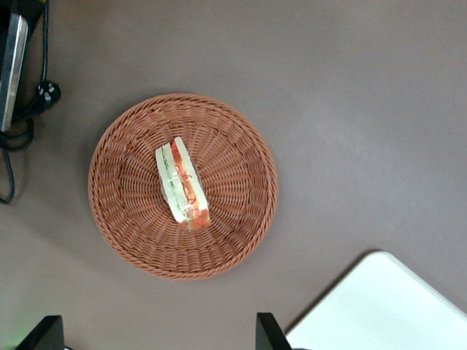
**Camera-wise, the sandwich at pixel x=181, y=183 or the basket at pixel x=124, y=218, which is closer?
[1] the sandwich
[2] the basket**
[1]

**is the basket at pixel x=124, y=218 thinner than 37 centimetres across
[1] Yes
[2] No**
[1]

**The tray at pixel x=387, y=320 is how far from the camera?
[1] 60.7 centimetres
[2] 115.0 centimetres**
[1]

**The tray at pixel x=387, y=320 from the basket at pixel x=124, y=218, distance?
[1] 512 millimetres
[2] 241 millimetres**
[1]

